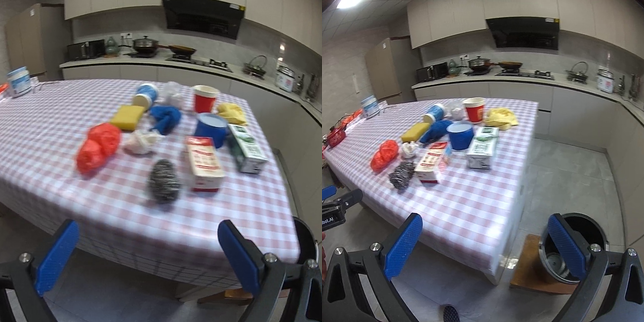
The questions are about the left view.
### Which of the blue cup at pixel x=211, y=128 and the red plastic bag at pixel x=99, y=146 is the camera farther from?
the blue cup

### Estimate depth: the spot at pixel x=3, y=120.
45.6 cm

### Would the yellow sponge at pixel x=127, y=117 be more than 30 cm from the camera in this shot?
yes

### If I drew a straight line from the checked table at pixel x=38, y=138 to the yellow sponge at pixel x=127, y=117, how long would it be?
24.3 cm

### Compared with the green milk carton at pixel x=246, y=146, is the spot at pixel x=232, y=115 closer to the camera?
no

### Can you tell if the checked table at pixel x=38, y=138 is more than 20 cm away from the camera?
yes

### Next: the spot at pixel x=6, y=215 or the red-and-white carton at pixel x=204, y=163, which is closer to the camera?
the red-and-white carton at pixel x=204, y=163

